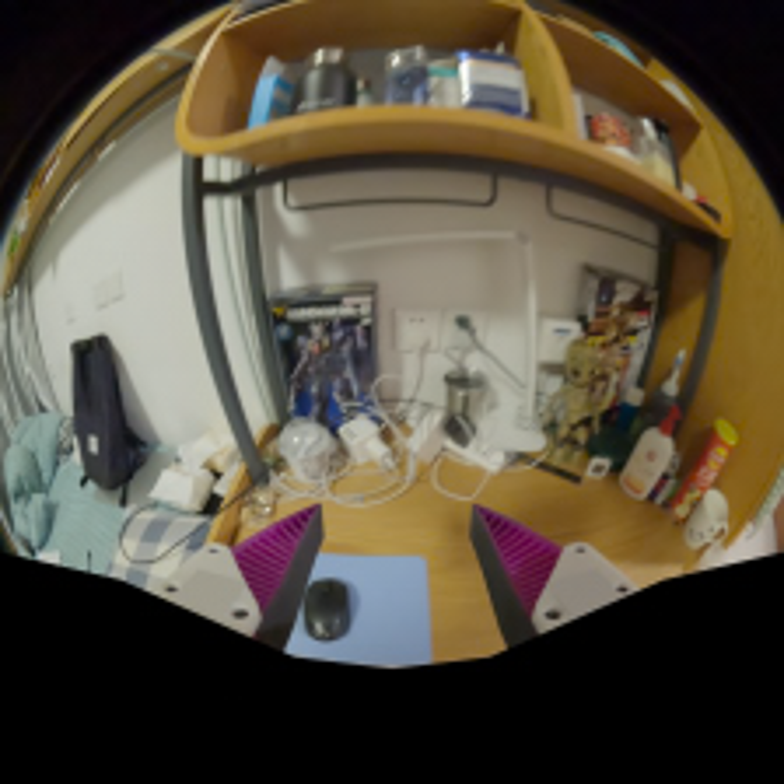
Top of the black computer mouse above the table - 0.04 metres
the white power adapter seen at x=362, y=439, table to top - 0.06 metres
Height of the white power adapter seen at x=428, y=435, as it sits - 0.10 metres
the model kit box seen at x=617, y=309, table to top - 0.36 metres
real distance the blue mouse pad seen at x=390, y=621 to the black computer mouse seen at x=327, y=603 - 0.09 metres
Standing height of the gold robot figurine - 0.22 metres
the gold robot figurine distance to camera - 0.53 metres
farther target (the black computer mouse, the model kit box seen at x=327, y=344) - the model kit box
